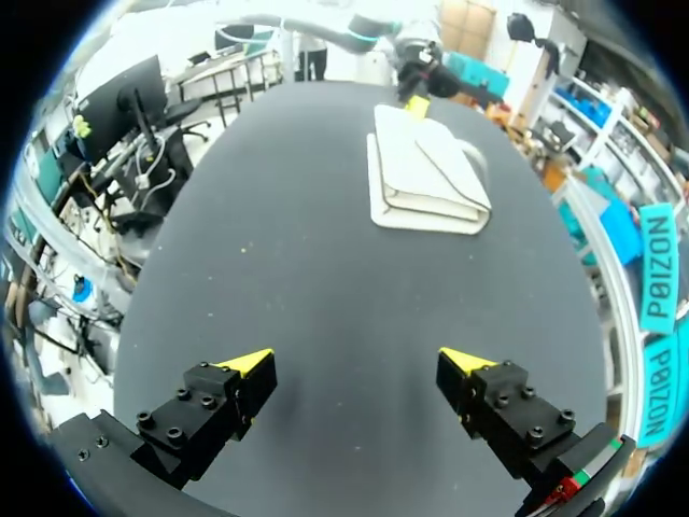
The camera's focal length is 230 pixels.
I'd like the distance from the camera to the bag @ (425, 166). In metres, please. No need to be exact. Return JSON.
Answer: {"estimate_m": 0.23}
how far is it the point at (276, 108) to the bag @ (425, 166)
In metres, please. No need to be exact. Return JSON.
Answer: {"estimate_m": 0.39}
Could you estimate how far the point at (255, 137) is from the camera? In metres, please. No need to be exact. Return JSON.
Answer: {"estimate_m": 0.33}
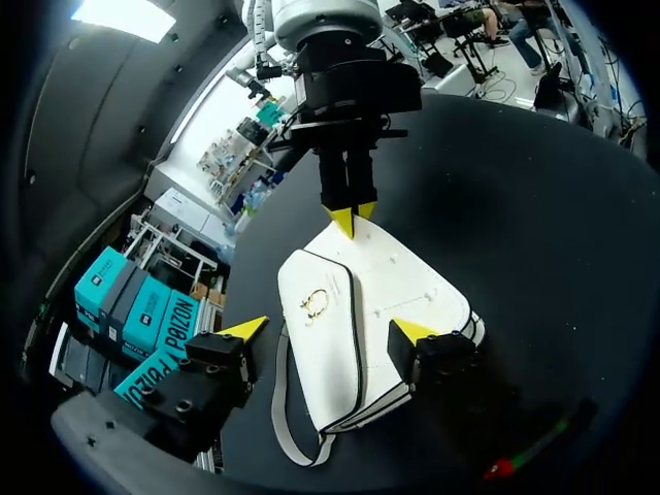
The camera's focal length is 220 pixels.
I'd like the distance from the camera to the point at (228, 382). In metres, please. No need to be exact. Return JSON.
Answer: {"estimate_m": 0.06}
how far is it the point at (160, 243) to the grey strap @ (282, 413)
In metres, please. No need to be exact. Return JSON.
Answer: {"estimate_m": 4.32}
Could you estimate how far the grey strap @ (282, 413) is from the camera? In metres, please. No need to be exact. Return JSON.
Answer: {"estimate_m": 0.21}
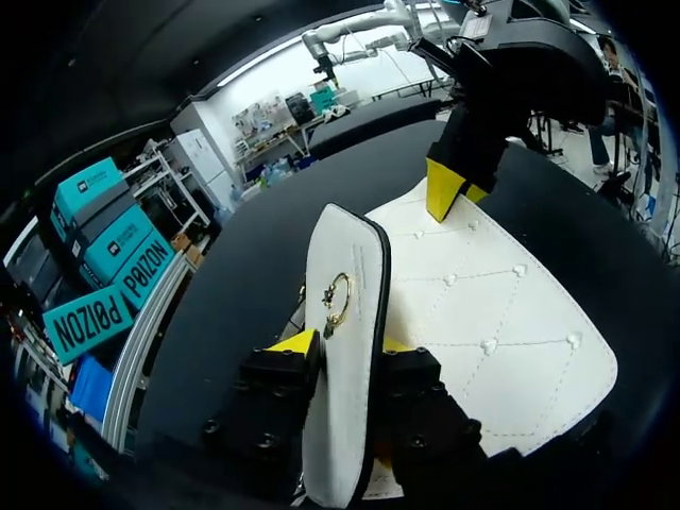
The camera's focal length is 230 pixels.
I'd like the distance from the camera to the point at (174, 133). In metres, please. No need to be exact. Return JSON.
Answer: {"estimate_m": 3.89}
how far is it the point at (174, 133) to the point at (287, 402)
In metres, please. No need to be exact. Return JSON.
Answer: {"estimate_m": 6.37}
Could you estimate how far the point at (344, 102) is from the camera? In metres, please. No need to be exact. Return JSON.
Answer: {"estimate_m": 4.06}
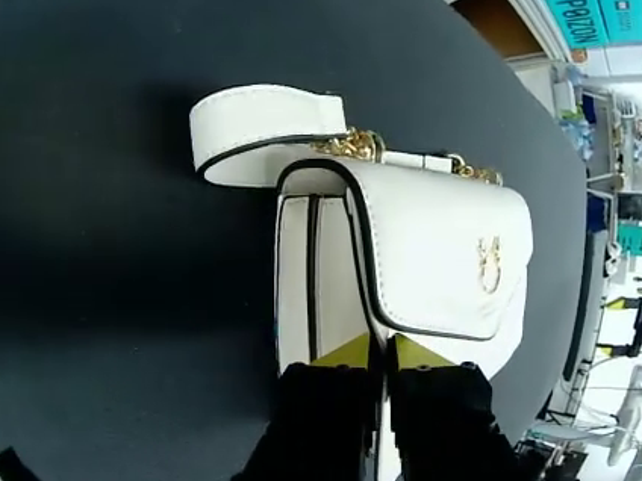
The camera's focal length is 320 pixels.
I'd like the distance from the camera to the point at (250, 307). In metres, please. No need to be exact. Return JSON.
Answer: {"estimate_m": 0.15}
how far is it the point at (250, 307) to the point at (565, 260)
In metres, please. No need to be exact. Return JSON.
Answer: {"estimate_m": 0.69}
Could you estimate how far the point at (535, 204) is from the camera? In metres, please. No need to be exact. Return JSON.
Answer: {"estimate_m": 0.38}
